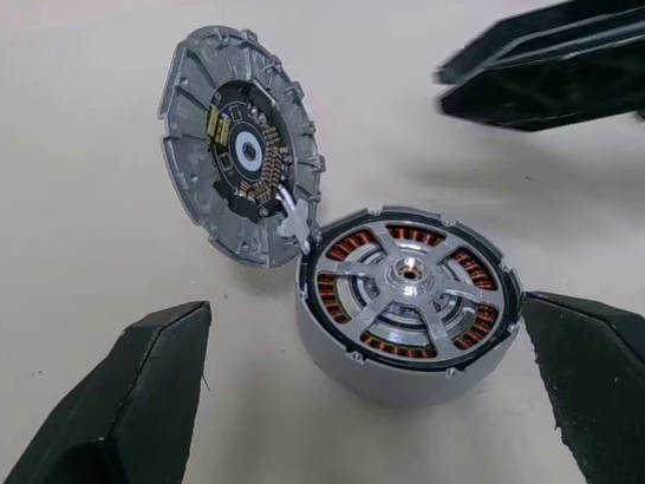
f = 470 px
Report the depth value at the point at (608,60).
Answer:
0.139 meters
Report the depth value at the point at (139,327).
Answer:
0.079 meters
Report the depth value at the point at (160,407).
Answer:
0.072 meters
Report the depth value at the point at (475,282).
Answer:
0.180 meters
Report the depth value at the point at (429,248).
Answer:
0.191 meters
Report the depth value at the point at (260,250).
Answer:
0.160 meters
